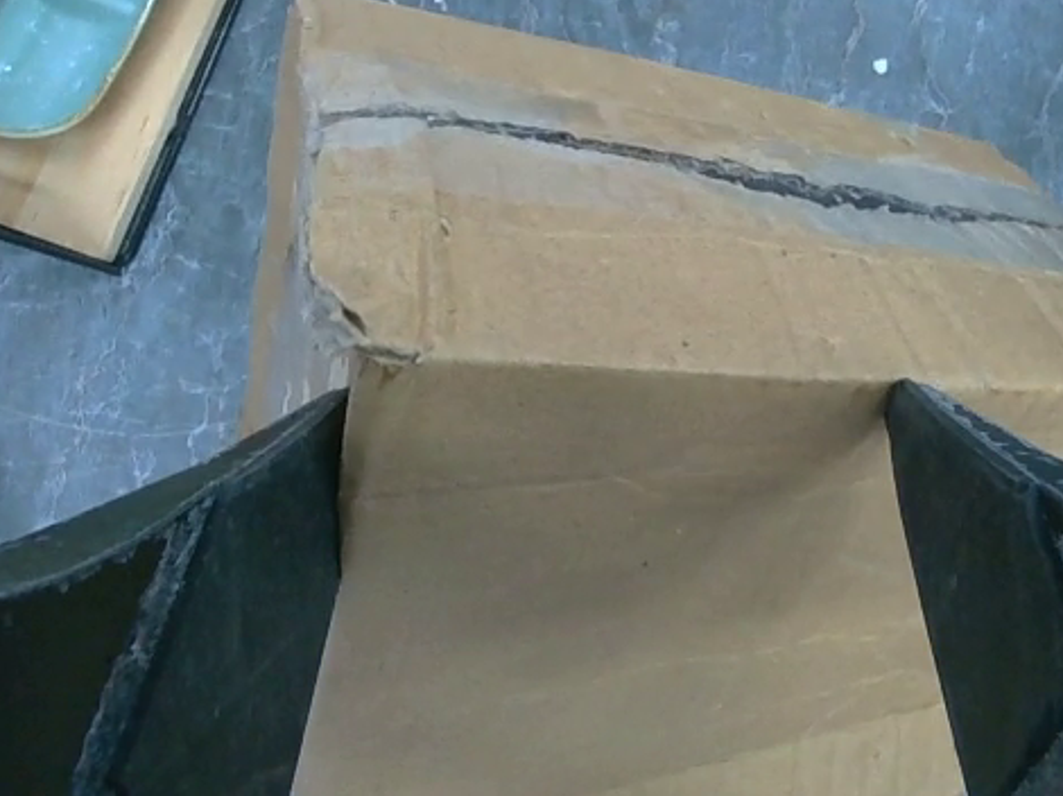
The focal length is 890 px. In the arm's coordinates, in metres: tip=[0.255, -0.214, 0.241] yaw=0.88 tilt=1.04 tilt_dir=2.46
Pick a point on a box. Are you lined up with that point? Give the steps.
Box: at (620, 295)
Where the gripper would land if lowered straight down: (631, 408)
Error right in the image ≈ -0.001 m
Error up in the image ≈ 0.016 m
Image right, in the arm's axes = (cos(yaw), sin(yaw)) = (cos(0.88), sin(0.88)) = (0.637, 0.771)
Image up, in the arm's axes = (-sin(yaw), cos(yaw)) = (-0.771, 0.637)
Move = error right * image right + error up * image up = -0.001 * (0.637, 0.771) + 0.016 * (-0.771, 0.637) = (-0.013, 0.009) m
Target = tip + move = (0.255, -0.214) + (-0.013, 0.009) = (0.242, -0.205) m
Length of the move = sqrt((-0.013)^2 + 0.009^2) = 0.016 m
Lined up (within 0.02 m)? 0.016 < 0.02, so yes
